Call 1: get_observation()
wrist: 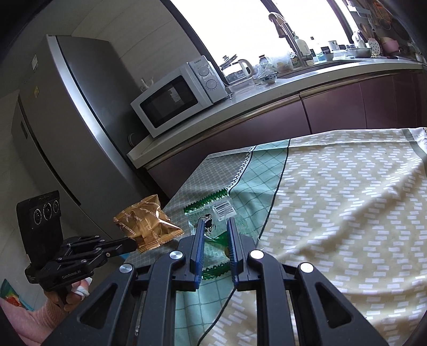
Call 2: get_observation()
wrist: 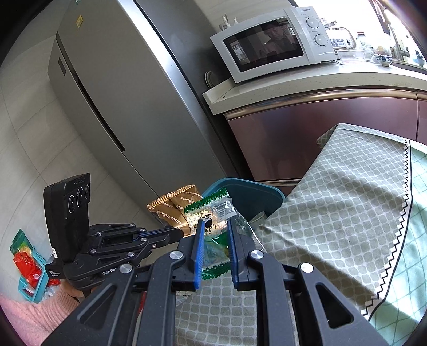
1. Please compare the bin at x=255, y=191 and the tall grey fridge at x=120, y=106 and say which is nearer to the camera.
the bin
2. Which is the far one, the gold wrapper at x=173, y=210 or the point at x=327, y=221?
the gold wrapper at x=173, y=210
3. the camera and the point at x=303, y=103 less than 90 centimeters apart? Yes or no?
yes
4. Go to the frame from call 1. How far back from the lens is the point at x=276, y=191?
~24.4 centimeters
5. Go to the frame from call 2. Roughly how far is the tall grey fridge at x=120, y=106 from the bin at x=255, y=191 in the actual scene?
~60.9 centimeters
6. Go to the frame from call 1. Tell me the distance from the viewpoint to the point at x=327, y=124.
~53.2 centimeters
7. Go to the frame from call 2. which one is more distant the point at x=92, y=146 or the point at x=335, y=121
the point at x=92, y=146
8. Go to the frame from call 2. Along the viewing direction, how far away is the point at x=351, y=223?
~13.0 centimeters
